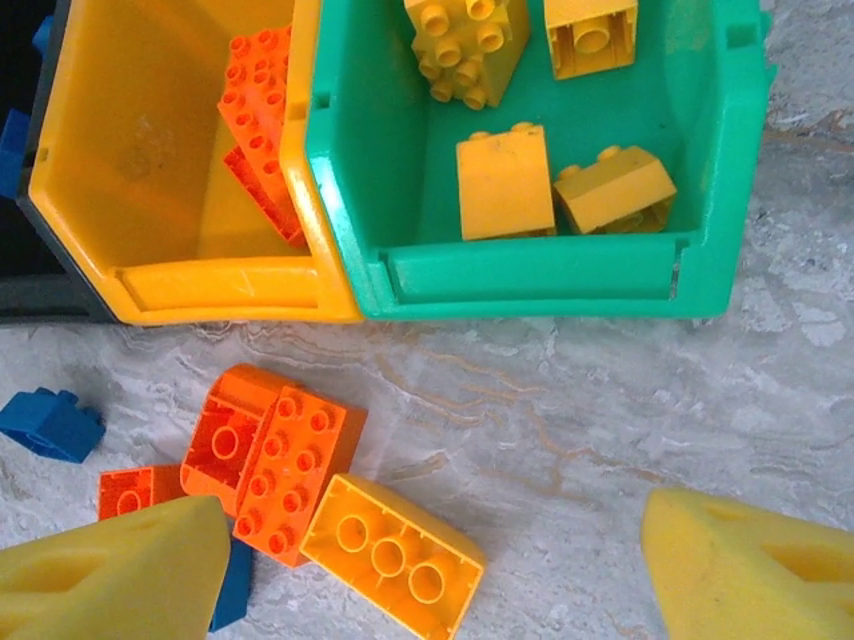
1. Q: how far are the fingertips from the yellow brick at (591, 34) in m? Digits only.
0.187
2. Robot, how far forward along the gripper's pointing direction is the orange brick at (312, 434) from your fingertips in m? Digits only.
0.097
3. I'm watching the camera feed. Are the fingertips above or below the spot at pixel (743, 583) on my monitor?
Above.
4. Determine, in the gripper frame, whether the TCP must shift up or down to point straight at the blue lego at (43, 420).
down
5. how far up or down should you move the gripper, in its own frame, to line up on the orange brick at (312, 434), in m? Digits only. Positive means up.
-0.056
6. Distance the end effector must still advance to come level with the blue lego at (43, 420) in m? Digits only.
0.126
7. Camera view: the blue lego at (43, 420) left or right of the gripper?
left
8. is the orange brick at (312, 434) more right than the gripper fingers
Nope.
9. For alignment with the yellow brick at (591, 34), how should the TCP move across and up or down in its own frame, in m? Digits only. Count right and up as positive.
[0.061, 0.087]
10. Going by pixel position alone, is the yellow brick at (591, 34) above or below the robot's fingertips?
Above.
